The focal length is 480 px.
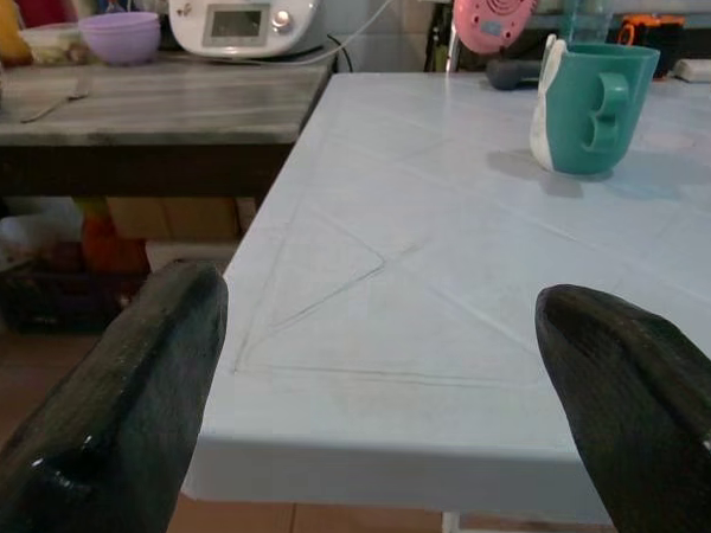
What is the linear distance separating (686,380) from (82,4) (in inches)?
53.70

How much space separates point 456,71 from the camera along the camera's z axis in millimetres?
816

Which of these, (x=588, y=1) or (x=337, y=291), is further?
(x=588, y=1)

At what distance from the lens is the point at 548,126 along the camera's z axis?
38.4 centimetres

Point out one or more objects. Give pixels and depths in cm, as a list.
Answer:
- mug (590, 110): 35.4 cm

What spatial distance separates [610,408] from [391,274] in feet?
0.664

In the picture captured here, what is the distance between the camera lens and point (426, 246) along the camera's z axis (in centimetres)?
30.5

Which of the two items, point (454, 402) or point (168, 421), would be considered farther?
point (454, 402)

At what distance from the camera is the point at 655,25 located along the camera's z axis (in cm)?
68.7

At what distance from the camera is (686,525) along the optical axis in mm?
62

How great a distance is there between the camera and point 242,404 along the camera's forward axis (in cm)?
19.0

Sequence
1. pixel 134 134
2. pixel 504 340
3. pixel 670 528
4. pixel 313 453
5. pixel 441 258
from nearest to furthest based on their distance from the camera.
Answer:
pixel 670 528
pixel 313 453
pixel 504 340
pixel 441 258
pixel 134 134

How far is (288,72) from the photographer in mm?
812

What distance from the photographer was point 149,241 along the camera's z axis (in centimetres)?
118.6

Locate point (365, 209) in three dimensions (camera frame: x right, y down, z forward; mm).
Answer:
(7, -42, 352)

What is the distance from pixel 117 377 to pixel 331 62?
0.945 meters

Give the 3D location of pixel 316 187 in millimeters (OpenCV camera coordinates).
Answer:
(-31, -64, 389)

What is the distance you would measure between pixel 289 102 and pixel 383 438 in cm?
56.1
